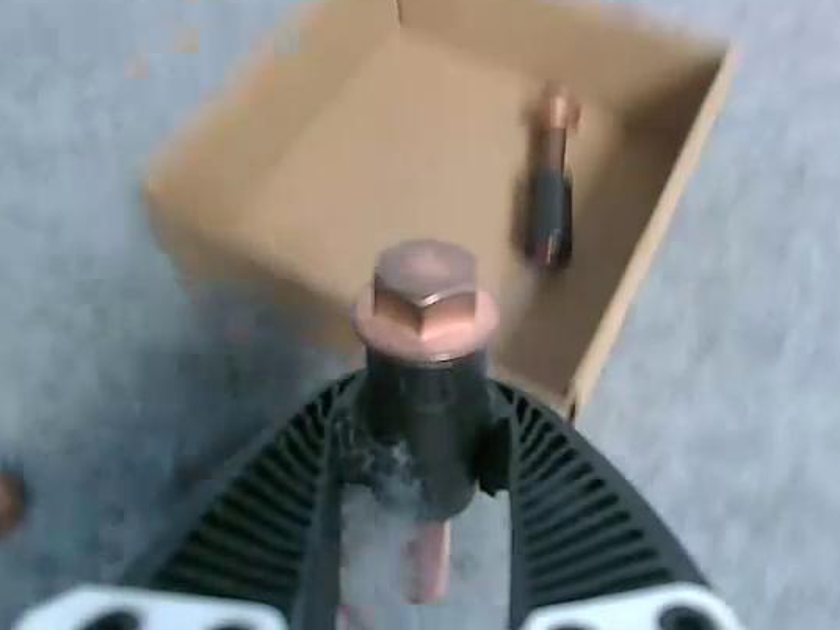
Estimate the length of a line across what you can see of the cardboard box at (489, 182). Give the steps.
Actual size ≈ 15.0 cm
Edge pixels: (227, 90), (658, 242)
Apparent size = √((658 − 227)² + (242 − 90)²) = 457 px
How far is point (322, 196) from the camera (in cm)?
27.8
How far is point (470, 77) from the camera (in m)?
0.32
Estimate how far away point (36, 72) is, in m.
0.31
